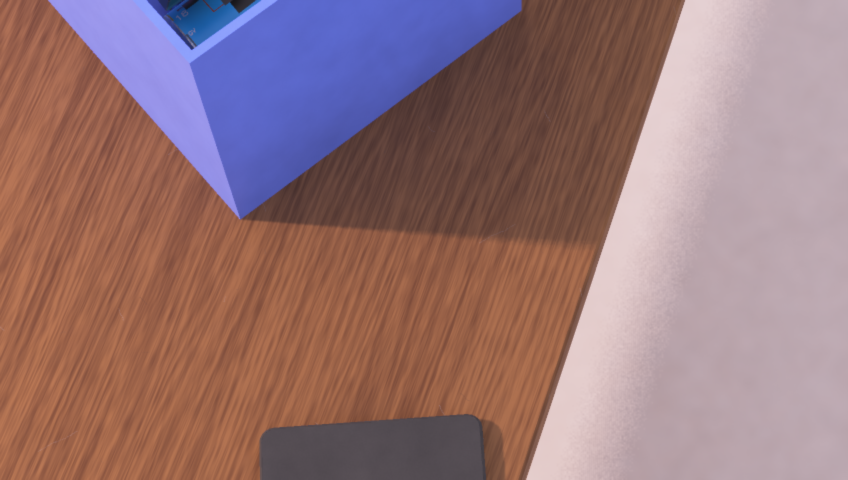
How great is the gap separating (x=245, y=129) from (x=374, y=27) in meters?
0.110

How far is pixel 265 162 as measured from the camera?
136.9 cm

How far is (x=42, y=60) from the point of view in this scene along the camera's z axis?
4.824ft

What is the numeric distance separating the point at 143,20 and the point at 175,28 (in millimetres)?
56

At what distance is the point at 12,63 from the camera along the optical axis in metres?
1.471

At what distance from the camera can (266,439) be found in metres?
1.328

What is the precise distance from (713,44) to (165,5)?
1.249m

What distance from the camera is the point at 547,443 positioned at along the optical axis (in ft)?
7.296

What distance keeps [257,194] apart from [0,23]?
0.832 ft

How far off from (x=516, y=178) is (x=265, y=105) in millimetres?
201

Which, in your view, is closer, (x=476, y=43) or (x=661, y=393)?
(x=476, y=43)

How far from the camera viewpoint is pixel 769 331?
2265 mm

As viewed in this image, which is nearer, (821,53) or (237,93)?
(237,93)

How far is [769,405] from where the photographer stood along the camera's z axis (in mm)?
2228

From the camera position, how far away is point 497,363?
1.350 metres

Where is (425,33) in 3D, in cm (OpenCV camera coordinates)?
(0.1, -14.4, 138.8)

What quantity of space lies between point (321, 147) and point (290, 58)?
0.134 meters

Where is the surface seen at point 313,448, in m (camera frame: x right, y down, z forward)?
(-0.073, 0.138, 1.323)

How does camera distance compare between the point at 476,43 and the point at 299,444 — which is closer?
the point at 299,444

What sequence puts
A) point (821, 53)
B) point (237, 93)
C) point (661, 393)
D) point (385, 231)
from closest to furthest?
point (237, 93)
point (385, 231)
point (661, 393)
point (821, 53)

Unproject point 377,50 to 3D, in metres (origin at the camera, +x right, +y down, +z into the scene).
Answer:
(-0.032, -0.129, 1.359)

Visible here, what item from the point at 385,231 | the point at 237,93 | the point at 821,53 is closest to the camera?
the point at 237,93

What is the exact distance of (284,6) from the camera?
1233mm
